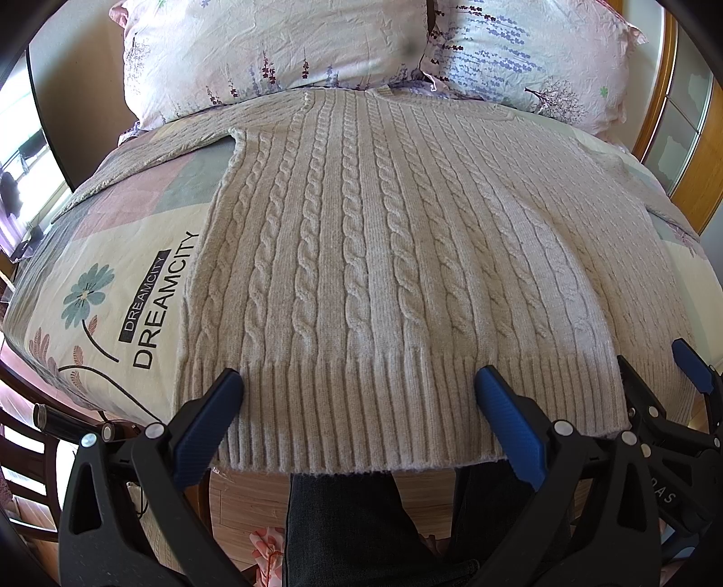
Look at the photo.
1. Can you tell how far point (288, 348) is from the camera (meters)? Just the number.
0.116
2. Could you estimate how far point (395, 144) is from the camera (meters)? Just the number.
0.221
3. What's the depth to point (272, 416) (meters)? Just the number.
0.100
4. What is the distance between point (288, 348) and point (598, 326), measured point to point (meters)? Just the number.
0.165
5. From the camera, how far is point (439, 430) (meters)? Just the number.
0.097
6. Need depth of point (598, 326) from the camera. Measure in meters. Just the number.
0.113
